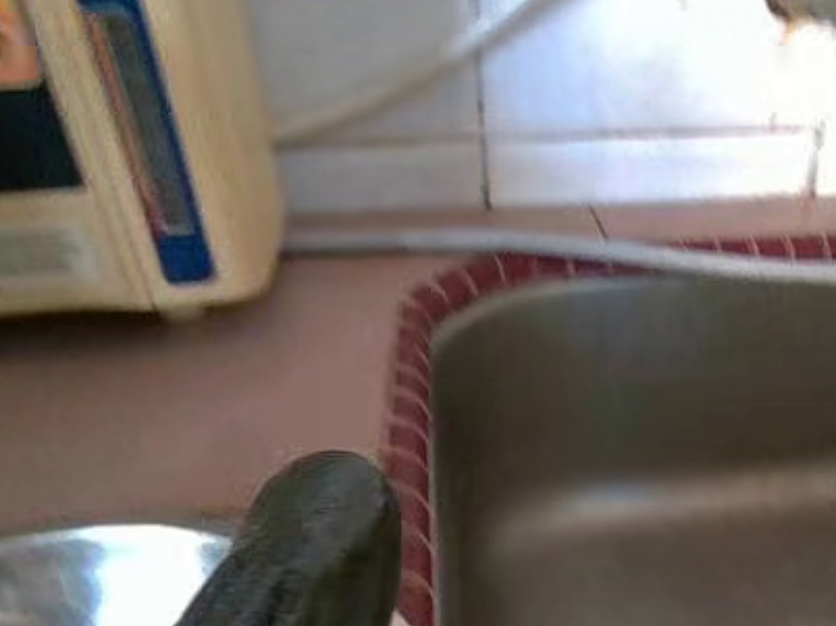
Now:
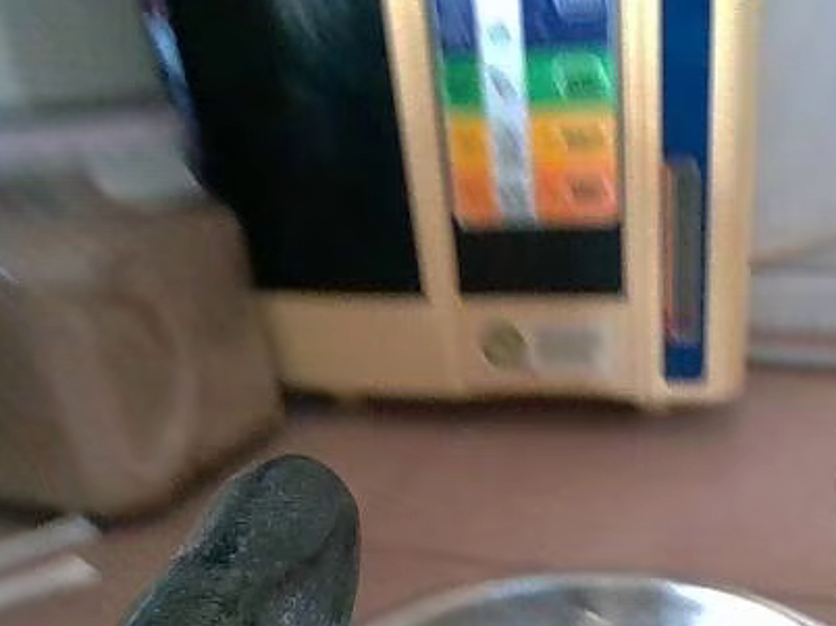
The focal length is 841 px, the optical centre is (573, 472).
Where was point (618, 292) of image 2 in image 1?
[72, 179]
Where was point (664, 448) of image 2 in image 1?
[188, 360]
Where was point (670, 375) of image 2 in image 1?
[173, 273]
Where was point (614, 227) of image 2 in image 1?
[36, 88]
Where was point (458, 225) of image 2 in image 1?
out of view
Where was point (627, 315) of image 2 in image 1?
[92, 205]
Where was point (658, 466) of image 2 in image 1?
[177, 383]
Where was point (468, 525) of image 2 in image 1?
out of view
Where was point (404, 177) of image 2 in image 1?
out of view
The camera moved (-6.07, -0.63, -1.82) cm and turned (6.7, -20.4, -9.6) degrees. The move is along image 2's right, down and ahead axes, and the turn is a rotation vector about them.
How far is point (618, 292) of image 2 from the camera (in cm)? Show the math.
In image 1: (72, 179)
Lens distortion: small
With the camera's turn undone = (72, 179) rotated by (-6.7, 20.4, 9.6) degrees = (465, 269)
Parallax in x = 465 − 618 = -153 px
Pixels from centre = 465 − 573 = -108 px
Depth = (focal length × move right − pixels from centre × move ahead) ÷ parallax = (841 × (-6.07) − (-108) × (-1.82)) ÷ (-153) = (-5104.87 − 196.56) ÷ (-153) = -5301.43 ÷ (-153) = 34.6 cm
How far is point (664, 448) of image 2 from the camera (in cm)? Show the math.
In image 1: (188, 360)
Lens distortion: small
With the camera's turn undone = (188, 360) rotated by (-6.7, 20.4, 9.6) degrees = (526, 432)
Parallax in x = 526 − 664 = -138 px
Pixels from centre = 526 − 573 = -47 px
Depth = (focal length × move right − pixels from centre × move ahead) ÷ parallax = (841 × (-6.07) − (-47) × (-1.82)) ÷ (-138) = (-5104.87 − 85.54) ÷ (-138) = -5190.41 ÷ (-138) = 37.6 cm
